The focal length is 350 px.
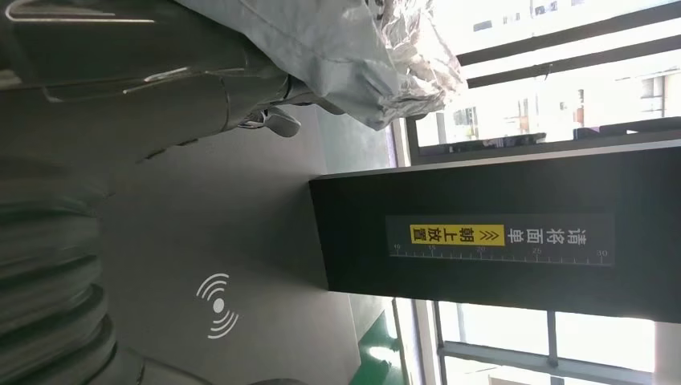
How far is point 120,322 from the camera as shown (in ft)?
0.606
